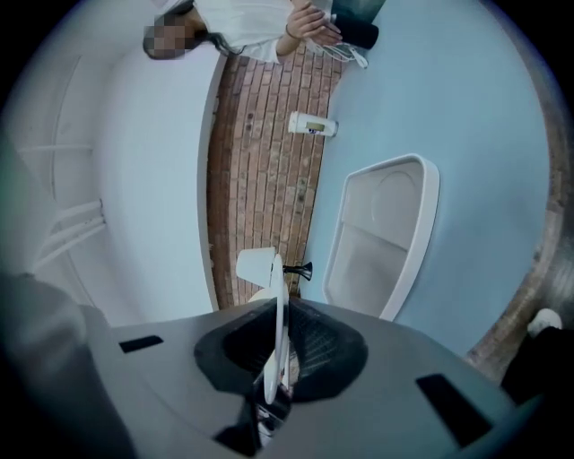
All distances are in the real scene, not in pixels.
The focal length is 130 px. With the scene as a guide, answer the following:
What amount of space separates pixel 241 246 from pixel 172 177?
632 millimetres

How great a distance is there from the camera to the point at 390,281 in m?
0.144

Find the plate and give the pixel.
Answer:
(280, 323)

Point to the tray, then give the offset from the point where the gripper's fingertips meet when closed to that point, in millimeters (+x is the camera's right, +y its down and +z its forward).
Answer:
[386, 234], offset (148, -51, 61)

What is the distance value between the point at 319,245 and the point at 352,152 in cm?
38.5

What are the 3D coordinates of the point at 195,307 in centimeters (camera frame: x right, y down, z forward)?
(-83.9, 68.3, 100.1)

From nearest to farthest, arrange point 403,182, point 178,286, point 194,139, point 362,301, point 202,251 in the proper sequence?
1. point 403,182
2. point 362,301
3. point 194,139
4. point 202,251
5. point 178,286

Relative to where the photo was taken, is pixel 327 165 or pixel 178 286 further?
pixel 178 286

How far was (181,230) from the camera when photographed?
2.442 feet

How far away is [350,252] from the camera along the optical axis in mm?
274

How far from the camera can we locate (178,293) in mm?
945

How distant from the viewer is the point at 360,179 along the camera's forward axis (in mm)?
251

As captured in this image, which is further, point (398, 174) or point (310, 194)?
point (310, 194)

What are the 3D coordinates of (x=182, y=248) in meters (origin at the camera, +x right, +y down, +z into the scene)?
(-0.715, 0.107, 0.788)

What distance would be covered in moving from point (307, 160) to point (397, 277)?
75.2cm

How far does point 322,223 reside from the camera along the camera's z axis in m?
0.585

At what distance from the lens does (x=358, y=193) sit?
0.848ft

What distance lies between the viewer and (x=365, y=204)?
229 mm

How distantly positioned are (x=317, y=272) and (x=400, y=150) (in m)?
0.499
